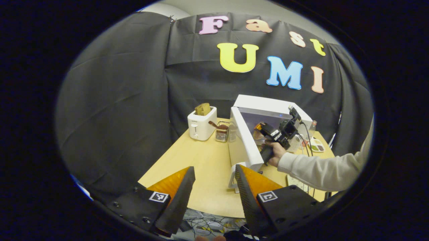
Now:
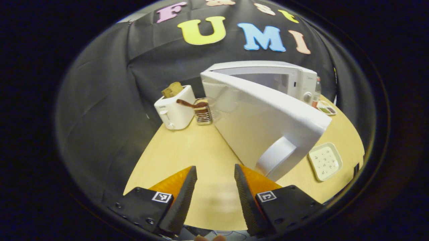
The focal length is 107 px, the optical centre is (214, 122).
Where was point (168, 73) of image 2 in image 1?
[198, 88]
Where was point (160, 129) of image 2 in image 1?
[184, 135]
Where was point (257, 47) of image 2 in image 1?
[277, 83]
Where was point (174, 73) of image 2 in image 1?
[202, 90]
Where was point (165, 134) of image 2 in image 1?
[187, 141]
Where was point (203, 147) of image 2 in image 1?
[217, 157]
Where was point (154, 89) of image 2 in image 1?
[183, 99]
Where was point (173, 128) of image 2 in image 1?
[197, 138]
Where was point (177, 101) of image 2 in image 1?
[209, 122]
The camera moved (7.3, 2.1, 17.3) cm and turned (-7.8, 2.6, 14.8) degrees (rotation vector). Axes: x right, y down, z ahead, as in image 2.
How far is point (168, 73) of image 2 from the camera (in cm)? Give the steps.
Same point in image 1: (198, 88)
Lens distortion: too large to triangulate
Depth ≈ 68.7 cm
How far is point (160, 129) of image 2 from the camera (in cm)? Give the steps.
Same point in image 1: (184, 135)
Lens distortion: too large to triangulate
Depth ≈ 54.2 cm
